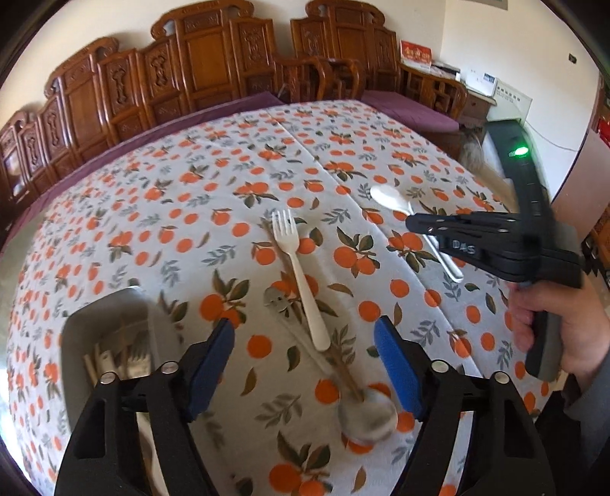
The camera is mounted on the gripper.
Need the farther of the spot at pixel (185,163) and the white fork near (300,275) from the camera.
A) the spot at pixel (185,163)
B) the white fork near (300,275)
Answer: A
The spot at pixel (207,260) vs the spot at pixel (356,212), which is nearer the lens?
A) the spot at pixel (207,260)
B) the spot at pixel (356,212)
Answer: A
Checking: how far is the spot at pixel (306,386) from my camera right now?
A) 10.6 centimeters
B) 25.5 centimeters
C) 16.4 centimeters
Answer: C
camera distance: the spot at pixel (109,267) less than the spot at pixel (309,344)?
A) No
B) Yes
Answer: A
how far away is the grey tray near (106,305) from the camera in this shot
A) 15.1 centimeters
B) 27.5 centimeters
Answer: A
distance from camera to the wooden smiley utensil near (278,301)?
A) 11.1 centimeters
B) 20.7 centimeters
Answer: B
